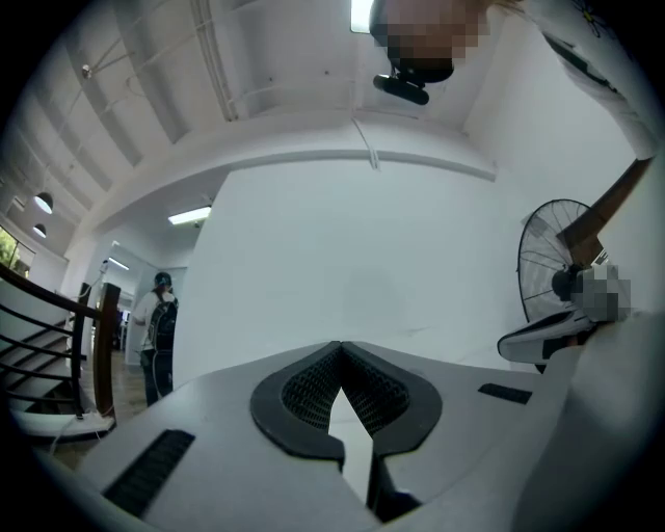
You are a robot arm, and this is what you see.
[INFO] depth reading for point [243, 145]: 1.015m.
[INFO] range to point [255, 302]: 0.556m.
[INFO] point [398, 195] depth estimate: 0.807m.
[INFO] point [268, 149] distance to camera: 0.943m.
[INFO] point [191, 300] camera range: 0.545m.
